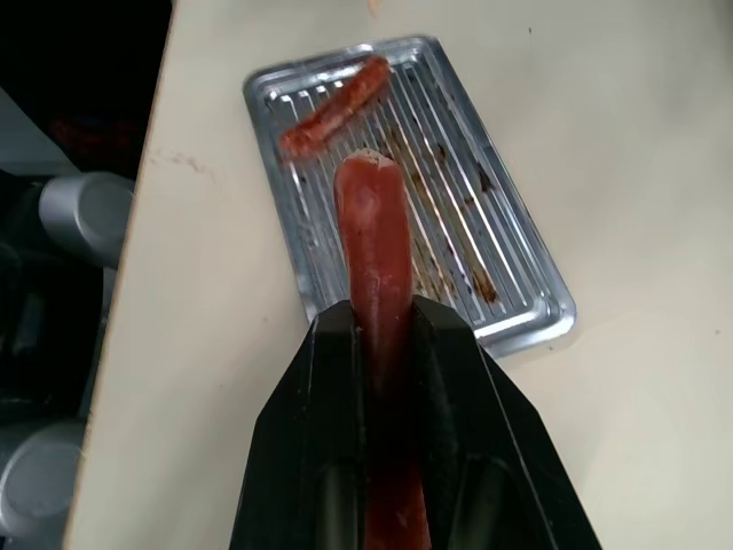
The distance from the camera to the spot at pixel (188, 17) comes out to 13.3 inches.
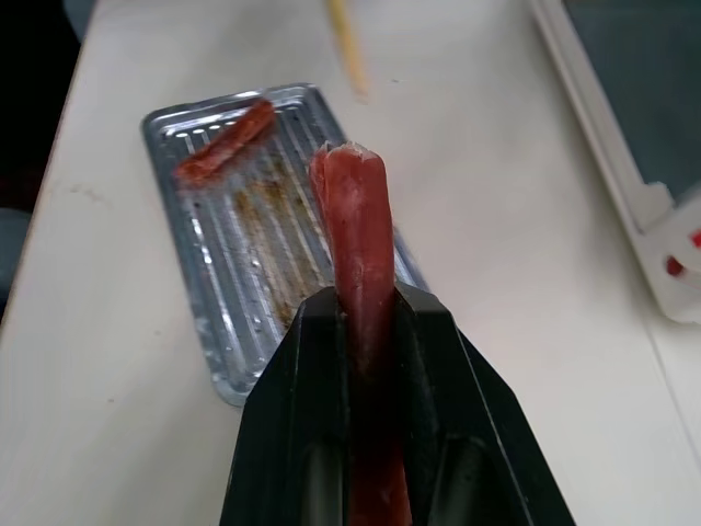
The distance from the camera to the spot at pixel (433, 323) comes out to 2.8 inches.
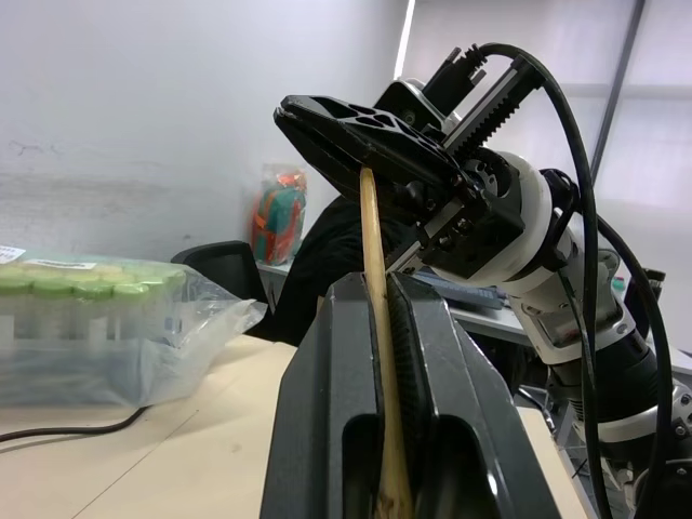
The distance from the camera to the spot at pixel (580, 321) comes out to 8.5 inches.
